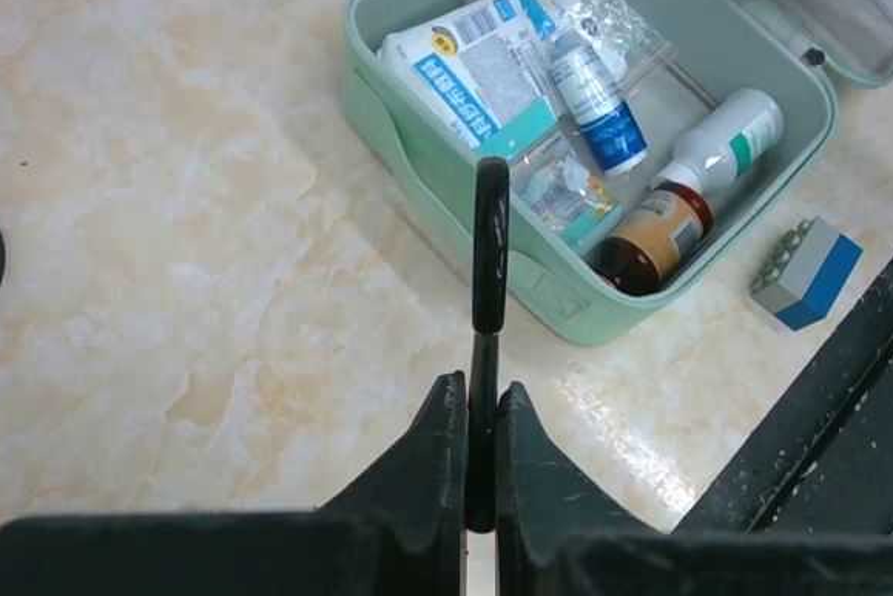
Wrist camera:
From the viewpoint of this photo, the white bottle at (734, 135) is 42.9 centimetres away.
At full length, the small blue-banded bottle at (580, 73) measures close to 9.6 centimetres.
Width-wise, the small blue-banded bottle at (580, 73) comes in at 3.1 centimetres.
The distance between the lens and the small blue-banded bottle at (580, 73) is 42.0 centimetres.
